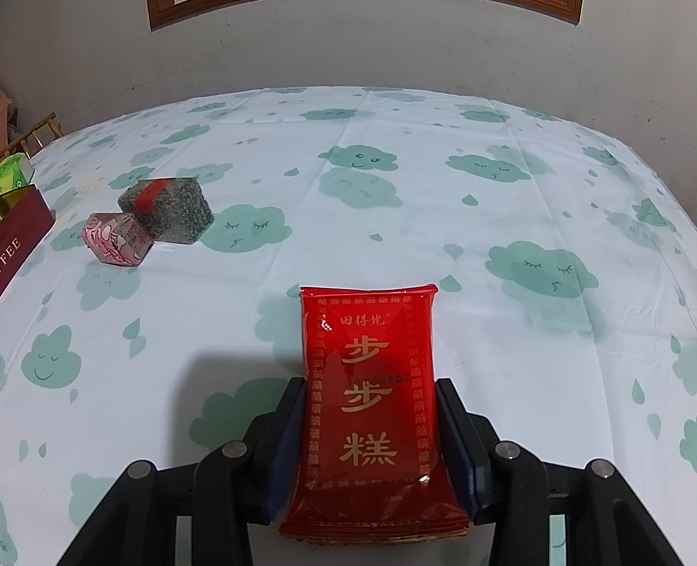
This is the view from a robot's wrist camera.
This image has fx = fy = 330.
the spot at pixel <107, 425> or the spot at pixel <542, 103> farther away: The spot at pixel <542, 103>
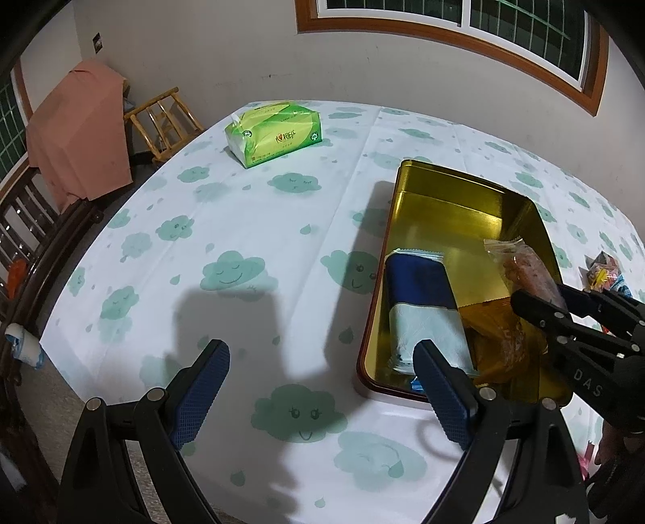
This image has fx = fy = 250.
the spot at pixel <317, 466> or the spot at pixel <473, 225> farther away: The spot at pixel <473, 225>
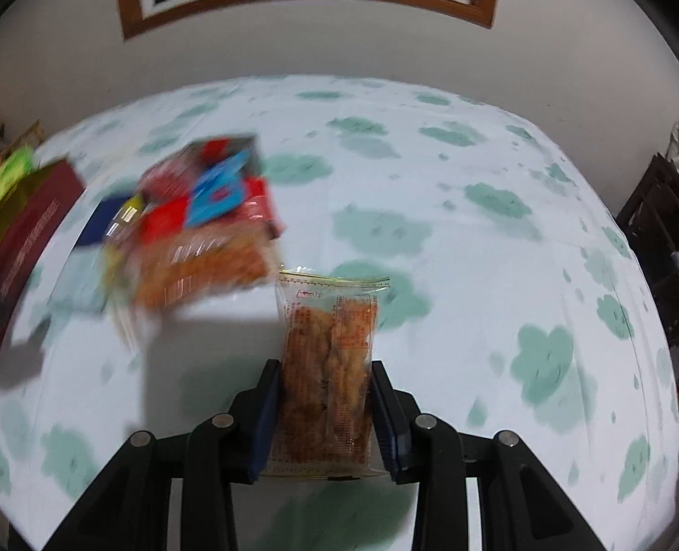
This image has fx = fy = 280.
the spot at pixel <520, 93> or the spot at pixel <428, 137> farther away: The spot at pixel <520, 93>
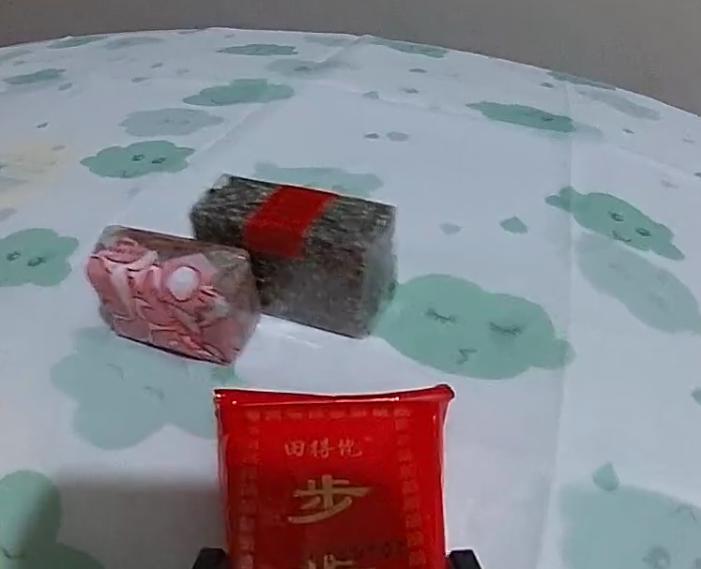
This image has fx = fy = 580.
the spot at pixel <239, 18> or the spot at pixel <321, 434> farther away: The spot at pixel <239, 18>
